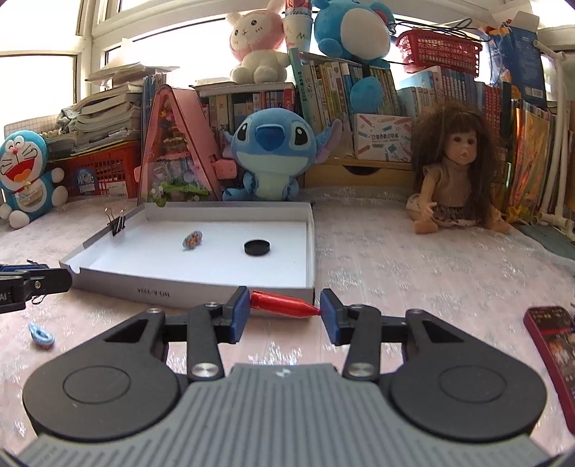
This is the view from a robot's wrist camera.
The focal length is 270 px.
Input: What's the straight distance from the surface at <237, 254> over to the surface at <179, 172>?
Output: 0.231 metres
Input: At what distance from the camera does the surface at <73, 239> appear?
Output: 0.367 metres
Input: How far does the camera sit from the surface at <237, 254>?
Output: 0.336 metres
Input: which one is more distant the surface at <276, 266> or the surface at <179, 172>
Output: the surface at <179, 172>
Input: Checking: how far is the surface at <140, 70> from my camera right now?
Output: 0.493 metres
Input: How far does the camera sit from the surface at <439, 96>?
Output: 0.456 metres
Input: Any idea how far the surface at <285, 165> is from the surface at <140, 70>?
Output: 0.451 metres
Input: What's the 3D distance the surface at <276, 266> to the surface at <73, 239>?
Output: 0.371 metres
